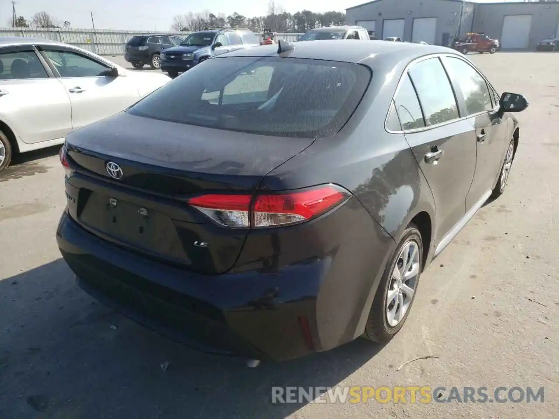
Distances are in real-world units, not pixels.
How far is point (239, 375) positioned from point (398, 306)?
103cm

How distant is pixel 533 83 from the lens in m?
17.1

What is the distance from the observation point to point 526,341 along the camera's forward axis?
276cm

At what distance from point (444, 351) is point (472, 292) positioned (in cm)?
78

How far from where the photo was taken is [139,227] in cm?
215

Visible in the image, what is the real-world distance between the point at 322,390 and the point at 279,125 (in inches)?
56.1

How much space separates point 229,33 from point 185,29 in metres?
49.3

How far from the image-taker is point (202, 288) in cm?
196

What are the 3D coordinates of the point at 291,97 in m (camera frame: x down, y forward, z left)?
(-0.63, 2.55, -0.07)

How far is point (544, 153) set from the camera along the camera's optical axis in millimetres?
7027

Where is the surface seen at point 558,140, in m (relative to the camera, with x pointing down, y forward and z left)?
(-1.20, 7.88, -4.88)

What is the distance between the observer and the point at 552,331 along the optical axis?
2.84 m

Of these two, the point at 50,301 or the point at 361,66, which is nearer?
the point at 361,66

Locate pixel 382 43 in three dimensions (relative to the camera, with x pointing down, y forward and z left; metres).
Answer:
(-1.15, 3.13, -0.72)

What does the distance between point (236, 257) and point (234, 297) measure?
0.17 meters

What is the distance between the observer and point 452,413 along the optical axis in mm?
2246

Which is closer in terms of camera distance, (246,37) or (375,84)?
(375,84)

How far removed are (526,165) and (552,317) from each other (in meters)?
4.07

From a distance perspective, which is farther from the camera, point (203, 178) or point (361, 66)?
point (361, 66)

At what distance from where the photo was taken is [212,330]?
2004 mm

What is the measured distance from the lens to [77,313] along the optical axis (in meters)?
2.98

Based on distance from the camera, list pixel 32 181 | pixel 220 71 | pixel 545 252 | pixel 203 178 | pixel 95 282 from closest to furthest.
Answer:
1. pixel 203 178
2. pixel 95 282
3. pixel 220 71
4. pixel 545 252
5. pixel 32 181

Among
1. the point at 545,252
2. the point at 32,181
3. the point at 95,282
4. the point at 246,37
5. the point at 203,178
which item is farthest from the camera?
the point at 246,37
